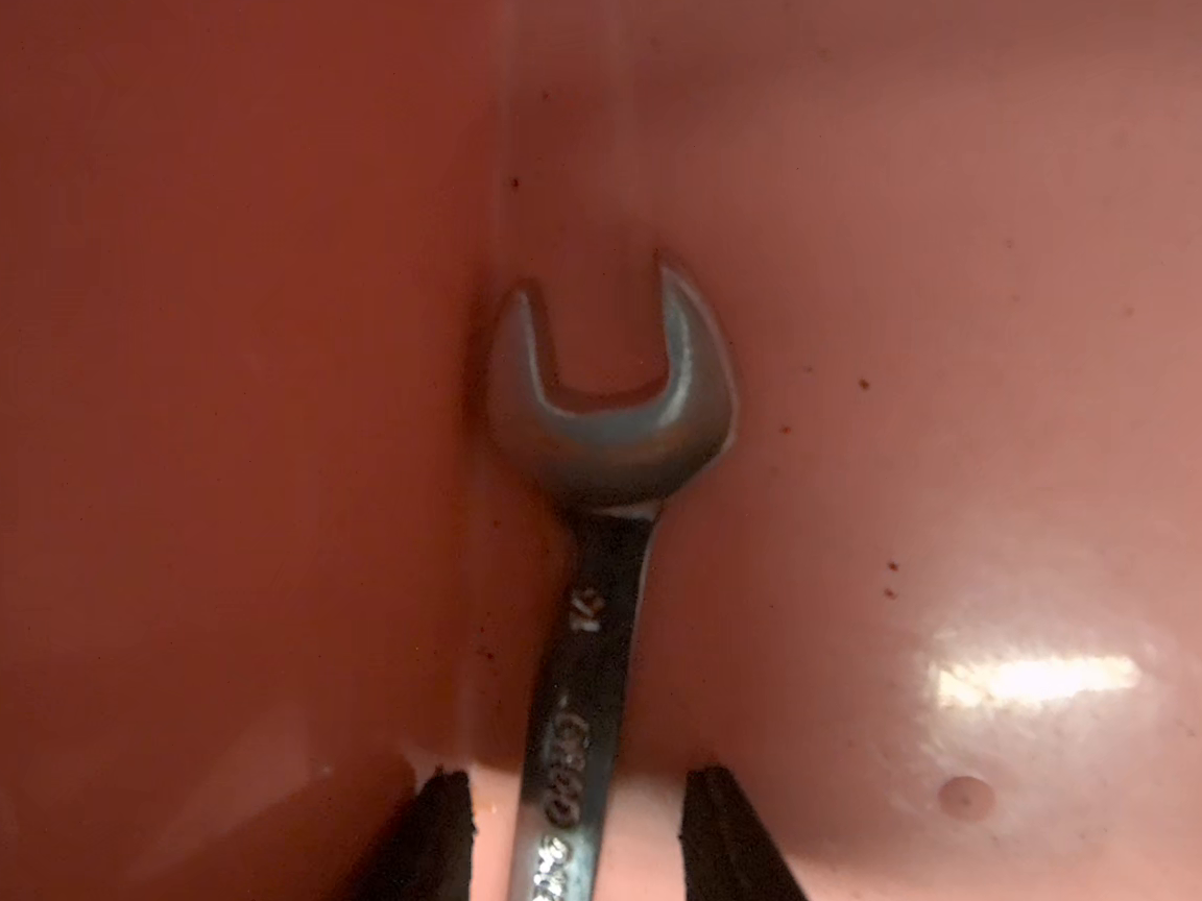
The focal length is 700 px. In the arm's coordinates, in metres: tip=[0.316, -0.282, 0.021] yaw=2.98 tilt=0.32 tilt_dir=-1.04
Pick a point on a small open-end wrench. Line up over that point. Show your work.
Small open-end wrench: pixel (602, 415)
Going straight down, the gripper lands at: (579, 803)
Gap right in the image ≈ 0.004 m
Gap up in the image ≈ 0.051 m
Image right, in the arm's axes = (cos(yaw), sin(yaw)) = (cos(2.98), sin(2.98)) = (-0.987, 0.161)
Image up, in the arm's axes = (-sin(yaw), cos(yaw)) = (-0.161, -0.987)
Move = gap right × image right + gap up × image up = 0.004 × (-0.987, 0.161) + 0.051 × (-0.161, -0.987) = (-0.012, -0.050) m
Goal = tip + move = (0.316, -0.282) + (-0.012, -0.050) = (0.304, -0.332) m
Length of the move = √((-0.012)² + (-0.050)²) = 0.051 m
Lined up before the move (within 0.02 m)? 0.051 ≥ 0.02, so no
